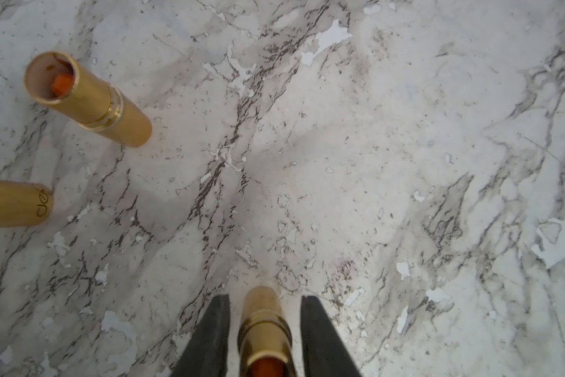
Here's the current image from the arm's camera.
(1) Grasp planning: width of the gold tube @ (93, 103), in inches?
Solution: 0.7 in
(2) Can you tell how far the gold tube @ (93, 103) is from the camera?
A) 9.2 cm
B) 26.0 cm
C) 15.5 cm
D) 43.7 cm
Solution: A
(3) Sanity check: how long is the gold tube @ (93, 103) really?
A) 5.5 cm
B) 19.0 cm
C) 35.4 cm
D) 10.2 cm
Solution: A
